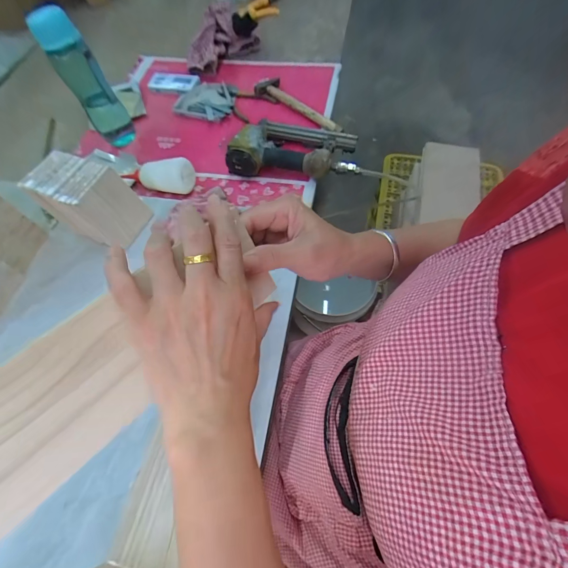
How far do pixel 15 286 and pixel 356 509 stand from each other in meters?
0.610

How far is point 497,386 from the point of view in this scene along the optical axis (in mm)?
182

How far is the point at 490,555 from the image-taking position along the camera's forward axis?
14.6cm

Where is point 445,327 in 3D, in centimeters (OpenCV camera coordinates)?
(11.9, 3.2, 22.5)

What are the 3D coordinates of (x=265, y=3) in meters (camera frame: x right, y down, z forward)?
(-0.059, -0.873, 0.949)

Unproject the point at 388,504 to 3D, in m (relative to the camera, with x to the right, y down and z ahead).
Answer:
(0.070, 0.146, 0.202)

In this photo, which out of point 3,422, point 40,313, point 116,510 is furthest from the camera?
point 40,313

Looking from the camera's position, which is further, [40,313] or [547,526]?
[40,313]

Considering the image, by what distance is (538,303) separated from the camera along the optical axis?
0.596ft

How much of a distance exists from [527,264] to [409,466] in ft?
0.494

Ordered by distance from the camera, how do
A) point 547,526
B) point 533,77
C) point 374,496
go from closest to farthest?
1. point 547,526
2. point 374,496
3. point 533,77

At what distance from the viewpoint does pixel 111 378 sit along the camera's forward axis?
212 millimetres

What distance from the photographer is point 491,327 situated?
0.652 feet

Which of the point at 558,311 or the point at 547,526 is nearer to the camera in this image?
the point at 547,526

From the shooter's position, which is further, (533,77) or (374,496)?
(533,77)

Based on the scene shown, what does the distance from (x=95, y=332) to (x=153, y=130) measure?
66.0 cm

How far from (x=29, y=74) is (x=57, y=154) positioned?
2.094ft

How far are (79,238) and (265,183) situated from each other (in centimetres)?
36.4

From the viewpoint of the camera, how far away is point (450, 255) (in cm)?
27.6

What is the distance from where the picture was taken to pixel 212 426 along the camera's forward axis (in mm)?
191

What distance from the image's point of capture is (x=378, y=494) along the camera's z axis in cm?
21.2

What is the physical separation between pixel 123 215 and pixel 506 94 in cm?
204.1

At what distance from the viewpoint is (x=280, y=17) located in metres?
0.921
